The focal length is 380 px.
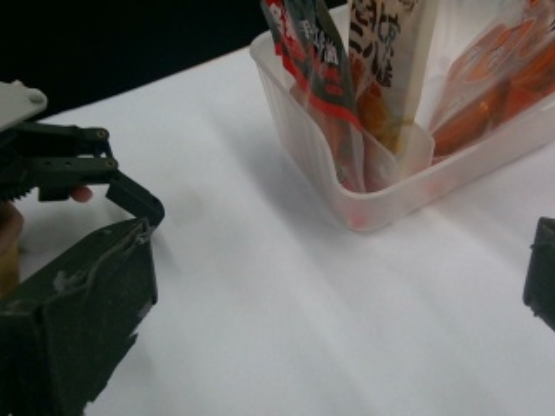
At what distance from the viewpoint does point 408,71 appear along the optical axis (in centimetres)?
18.1

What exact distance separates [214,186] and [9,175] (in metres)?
0.135

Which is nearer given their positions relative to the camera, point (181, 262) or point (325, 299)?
point (325, 299)

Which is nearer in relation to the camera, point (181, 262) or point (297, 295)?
point (297, 295)

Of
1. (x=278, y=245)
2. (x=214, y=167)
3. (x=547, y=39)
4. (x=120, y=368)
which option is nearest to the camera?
(x=547, y=39)

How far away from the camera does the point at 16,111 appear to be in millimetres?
196

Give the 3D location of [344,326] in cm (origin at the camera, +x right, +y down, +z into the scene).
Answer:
(4.0, 7.1, 22.2)

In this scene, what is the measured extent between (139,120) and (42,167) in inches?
6.81

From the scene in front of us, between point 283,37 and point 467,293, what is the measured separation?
0.195m

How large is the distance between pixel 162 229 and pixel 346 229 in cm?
13.9

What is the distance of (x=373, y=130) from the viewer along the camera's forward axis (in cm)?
22.6

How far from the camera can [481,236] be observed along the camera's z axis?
0.796ft

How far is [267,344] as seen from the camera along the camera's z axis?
0.737 ft

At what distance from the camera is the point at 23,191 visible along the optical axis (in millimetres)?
226

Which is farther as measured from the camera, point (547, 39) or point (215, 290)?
point (215, 290)

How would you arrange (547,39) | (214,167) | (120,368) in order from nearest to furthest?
(547,39)
(120,368)
(214,167)

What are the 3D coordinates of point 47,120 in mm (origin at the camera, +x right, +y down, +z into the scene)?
(-244, -94, 421)

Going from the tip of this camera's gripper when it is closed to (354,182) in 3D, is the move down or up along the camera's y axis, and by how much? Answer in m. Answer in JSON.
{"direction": "up", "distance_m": 0.022}

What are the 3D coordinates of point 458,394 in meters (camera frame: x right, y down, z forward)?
(0.094, 0.097, 0.188)

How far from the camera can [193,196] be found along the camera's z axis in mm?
311

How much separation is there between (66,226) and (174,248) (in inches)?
3.89

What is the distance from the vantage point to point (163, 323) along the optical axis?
24.4 cm

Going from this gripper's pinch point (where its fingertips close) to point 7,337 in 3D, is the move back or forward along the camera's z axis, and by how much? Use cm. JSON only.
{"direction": "back", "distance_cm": 5.5}

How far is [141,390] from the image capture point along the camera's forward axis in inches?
8.66

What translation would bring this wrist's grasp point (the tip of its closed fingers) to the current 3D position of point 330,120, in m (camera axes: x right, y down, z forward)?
(0.013, -0.057, 0.105)

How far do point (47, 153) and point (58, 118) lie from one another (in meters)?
0.196

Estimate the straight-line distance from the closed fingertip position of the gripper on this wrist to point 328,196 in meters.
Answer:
0.149
